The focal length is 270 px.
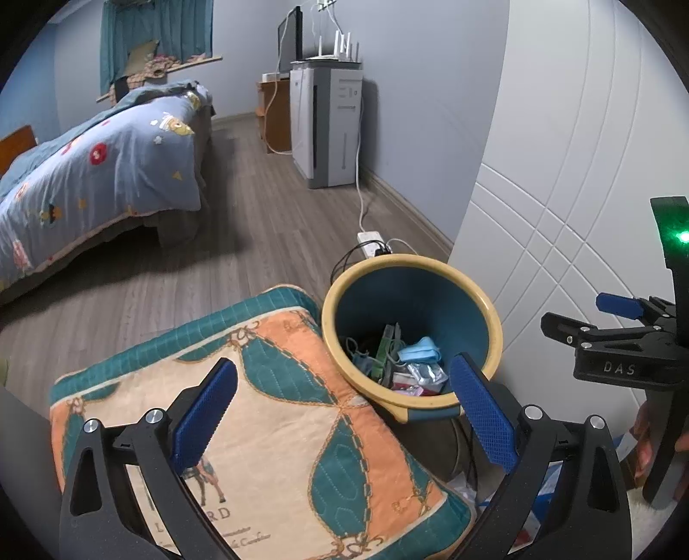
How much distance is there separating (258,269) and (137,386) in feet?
1.808

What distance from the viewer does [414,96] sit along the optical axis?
0.721 meters

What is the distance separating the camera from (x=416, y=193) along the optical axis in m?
0.904

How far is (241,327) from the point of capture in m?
0.340

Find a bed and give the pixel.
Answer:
(86, 172)

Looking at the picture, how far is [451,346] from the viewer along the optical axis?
0.466 meters

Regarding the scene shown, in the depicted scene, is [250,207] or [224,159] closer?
[250,207]

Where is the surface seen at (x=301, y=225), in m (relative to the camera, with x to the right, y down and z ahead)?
(-0.162, -0.218, 0.953)

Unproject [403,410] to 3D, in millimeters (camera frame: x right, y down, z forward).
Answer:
(64, 138, 263)

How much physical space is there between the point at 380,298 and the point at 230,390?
1.286 feet

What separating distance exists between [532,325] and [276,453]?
465mm

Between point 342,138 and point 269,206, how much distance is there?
0.434 m

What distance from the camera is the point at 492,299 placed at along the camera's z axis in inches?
19.59

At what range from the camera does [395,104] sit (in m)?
0.831

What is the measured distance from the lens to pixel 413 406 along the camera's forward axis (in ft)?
0.856

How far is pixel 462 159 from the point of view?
2.124 ft

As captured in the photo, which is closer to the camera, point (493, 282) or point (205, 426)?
point (205, 426)

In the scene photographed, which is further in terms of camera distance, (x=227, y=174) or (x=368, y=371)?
(x=227, y=174)
